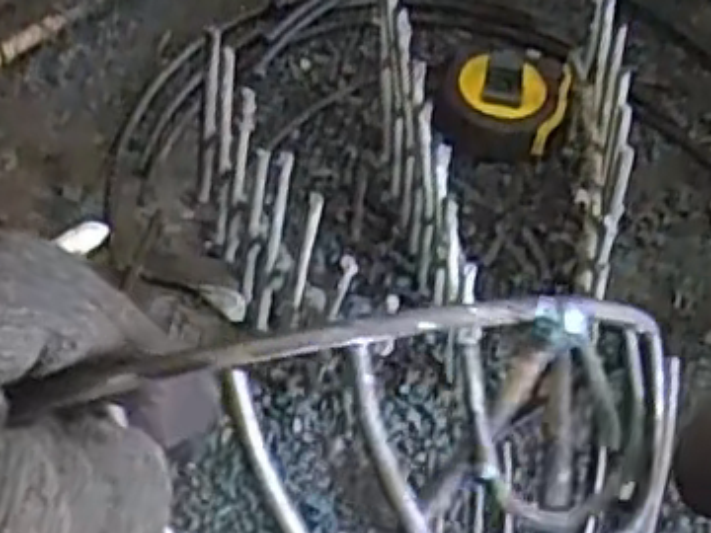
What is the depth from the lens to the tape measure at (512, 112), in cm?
57.6
